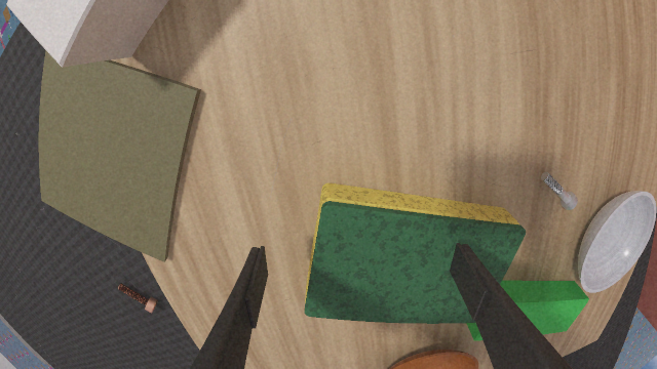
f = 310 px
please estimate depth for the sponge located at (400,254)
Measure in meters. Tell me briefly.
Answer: From the lens, the sponge located at (400,254) is about 0.145 meters away.
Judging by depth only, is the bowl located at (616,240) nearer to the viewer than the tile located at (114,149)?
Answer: nope
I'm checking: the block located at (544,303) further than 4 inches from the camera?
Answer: yep
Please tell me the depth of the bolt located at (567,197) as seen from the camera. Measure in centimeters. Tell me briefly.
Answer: The bolt located at (567,197) appears at a camera distance of 15.5 centimeters.
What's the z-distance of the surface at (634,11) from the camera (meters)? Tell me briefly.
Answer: The distance from the camera to the surface at (634,11) is 0.111 meters.
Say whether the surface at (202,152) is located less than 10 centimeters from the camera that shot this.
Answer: nope
